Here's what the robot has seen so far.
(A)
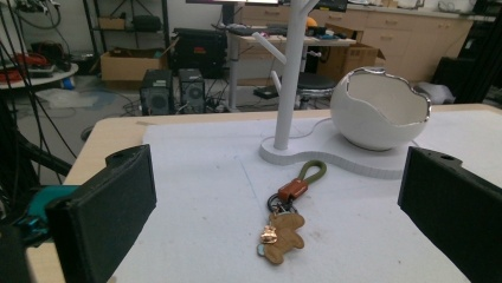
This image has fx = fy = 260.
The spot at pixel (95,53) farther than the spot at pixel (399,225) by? around 2.364 m
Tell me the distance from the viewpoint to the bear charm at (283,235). around 0.240 m
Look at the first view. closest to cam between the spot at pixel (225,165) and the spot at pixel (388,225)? the spot at pixel (388,225)
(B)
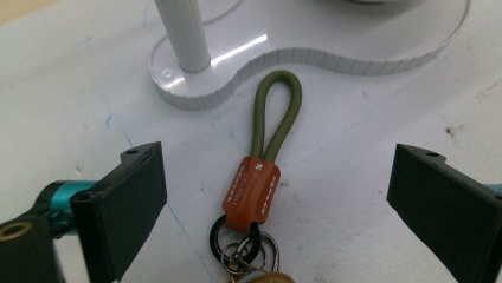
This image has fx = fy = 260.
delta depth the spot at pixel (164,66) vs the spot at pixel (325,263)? around 0.025 m
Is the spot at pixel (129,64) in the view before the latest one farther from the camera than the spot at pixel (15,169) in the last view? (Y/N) Y
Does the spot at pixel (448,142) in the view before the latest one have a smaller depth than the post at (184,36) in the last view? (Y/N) N
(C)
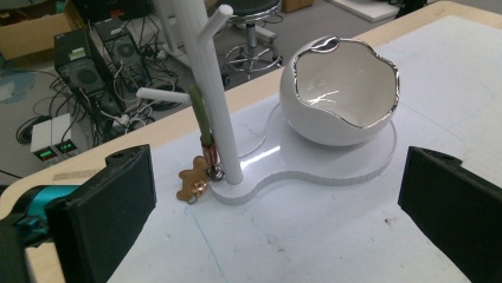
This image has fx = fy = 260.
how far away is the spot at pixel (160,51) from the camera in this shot around 1.846 m
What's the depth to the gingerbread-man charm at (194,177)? around 0.304 m
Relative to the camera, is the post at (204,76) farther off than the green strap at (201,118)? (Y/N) N
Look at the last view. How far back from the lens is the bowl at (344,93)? around 0.339 m
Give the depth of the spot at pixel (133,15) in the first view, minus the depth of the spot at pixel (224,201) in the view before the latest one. 2.569 m
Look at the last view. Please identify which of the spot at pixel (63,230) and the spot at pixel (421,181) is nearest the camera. the spot at pixel (63,230)
